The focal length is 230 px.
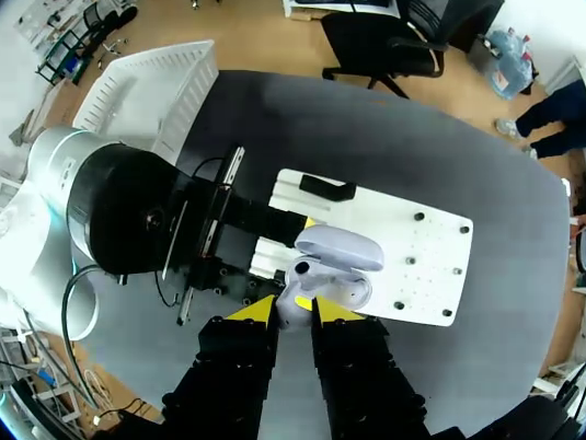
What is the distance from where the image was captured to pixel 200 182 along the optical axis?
144mm

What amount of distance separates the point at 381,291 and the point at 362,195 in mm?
129

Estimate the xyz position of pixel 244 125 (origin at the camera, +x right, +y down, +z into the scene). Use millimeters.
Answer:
(-77, -149, 341)

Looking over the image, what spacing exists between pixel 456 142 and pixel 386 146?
134 millimetres

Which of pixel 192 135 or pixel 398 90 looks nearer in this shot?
pixel 192 135

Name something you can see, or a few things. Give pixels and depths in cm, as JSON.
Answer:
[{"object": "small white earbud", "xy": [291, 297], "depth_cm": 11.0}]

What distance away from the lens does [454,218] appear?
10.85 inches

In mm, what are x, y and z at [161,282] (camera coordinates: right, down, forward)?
(-205, 98, 310)

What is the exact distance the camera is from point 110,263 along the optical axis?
8.4 cm

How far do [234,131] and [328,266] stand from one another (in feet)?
0.97

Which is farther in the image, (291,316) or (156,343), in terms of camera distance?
(156,343)

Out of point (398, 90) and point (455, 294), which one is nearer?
point (455, 294)

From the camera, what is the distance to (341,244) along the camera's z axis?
11.1 centimetres

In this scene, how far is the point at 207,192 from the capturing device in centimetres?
14.2

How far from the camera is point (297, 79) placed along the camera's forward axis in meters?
0.35

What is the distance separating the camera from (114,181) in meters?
0.08

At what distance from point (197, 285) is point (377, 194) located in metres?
0.24

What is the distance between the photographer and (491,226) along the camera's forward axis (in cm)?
27.1
